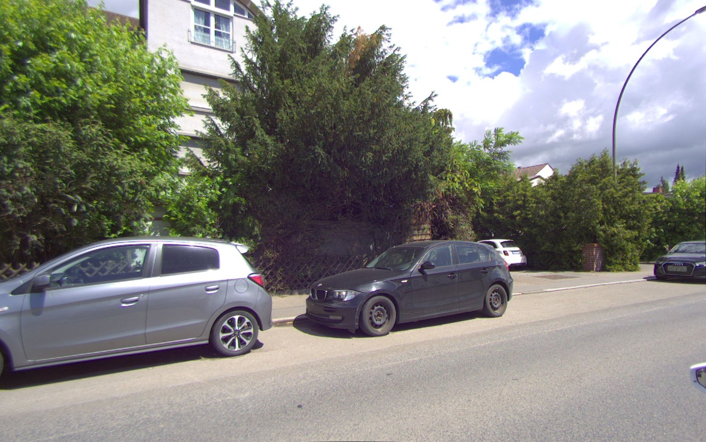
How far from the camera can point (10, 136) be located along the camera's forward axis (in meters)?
6.04

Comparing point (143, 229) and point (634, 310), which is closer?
point (634, 310)

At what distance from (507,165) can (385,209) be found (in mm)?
6461

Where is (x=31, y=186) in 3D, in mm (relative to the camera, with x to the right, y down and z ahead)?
(-5722, -625, 6389)

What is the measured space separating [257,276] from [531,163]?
60822 mm

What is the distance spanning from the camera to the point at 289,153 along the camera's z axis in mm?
8296

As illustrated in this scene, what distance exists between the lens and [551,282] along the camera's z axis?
1140cm

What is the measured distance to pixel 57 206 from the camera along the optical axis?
6519 mm

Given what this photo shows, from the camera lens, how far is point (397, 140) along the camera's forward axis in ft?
26.6

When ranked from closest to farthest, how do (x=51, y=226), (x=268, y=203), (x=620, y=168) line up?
(x=51, y=226), (x=268, y=203), (x=620, y=168)

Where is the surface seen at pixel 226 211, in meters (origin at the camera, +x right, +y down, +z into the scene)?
(-3.01, -0.27, 8.40)

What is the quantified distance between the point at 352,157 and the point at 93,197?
5.74 m

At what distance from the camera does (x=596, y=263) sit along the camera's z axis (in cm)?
1589

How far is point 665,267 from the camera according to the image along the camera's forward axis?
12570 mm

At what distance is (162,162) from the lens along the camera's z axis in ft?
32.4

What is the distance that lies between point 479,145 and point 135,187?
13.1 meters

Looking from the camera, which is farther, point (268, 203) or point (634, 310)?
point (268, 203)

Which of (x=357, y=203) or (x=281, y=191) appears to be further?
(x=357, y=203)

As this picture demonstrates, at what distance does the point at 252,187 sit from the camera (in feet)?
27.3

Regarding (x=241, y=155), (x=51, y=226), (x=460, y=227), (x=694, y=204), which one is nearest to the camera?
(x=51, y=226)

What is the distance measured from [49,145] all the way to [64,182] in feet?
5.46

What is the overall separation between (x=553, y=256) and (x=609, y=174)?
13.8 ft

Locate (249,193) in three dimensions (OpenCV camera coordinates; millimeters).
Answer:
(-2448, -670, 8369)
